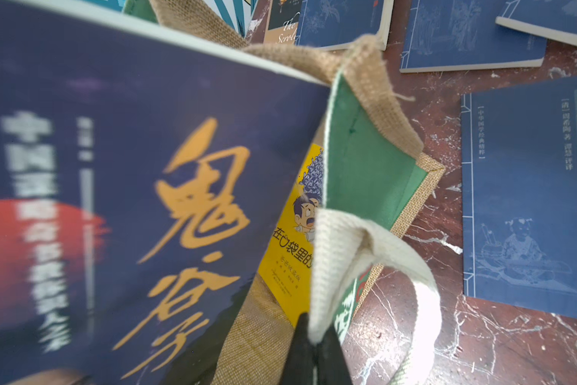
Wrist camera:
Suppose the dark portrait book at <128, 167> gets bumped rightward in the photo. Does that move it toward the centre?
yes
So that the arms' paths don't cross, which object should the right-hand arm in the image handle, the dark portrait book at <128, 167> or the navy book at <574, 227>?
the navy book
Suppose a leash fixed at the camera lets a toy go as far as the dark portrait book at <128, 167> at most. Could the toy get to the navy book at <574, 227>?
no
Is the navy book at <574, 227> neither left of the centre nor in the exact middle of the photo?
yes
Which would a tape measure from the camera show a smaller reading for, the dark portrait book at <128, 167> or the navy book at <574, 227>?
the dark portrait book
